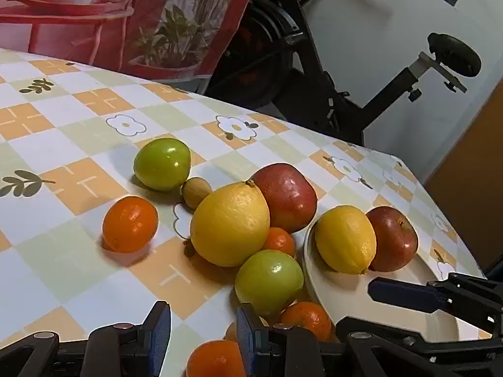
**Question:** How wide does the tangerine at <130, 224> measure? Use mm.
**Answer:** 42 mm.

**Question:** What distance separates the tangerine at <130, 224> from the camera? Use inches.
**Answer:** 9.3 in.

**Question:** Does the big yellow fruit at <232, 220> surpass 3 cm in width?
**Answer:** Yep.

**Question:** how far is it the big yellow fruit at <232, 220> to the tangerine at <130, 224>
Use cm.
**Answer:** 6.8 cm.

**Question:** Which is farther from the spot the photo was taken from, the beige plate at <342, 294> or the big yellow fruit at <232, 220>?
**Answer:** The beige plate.

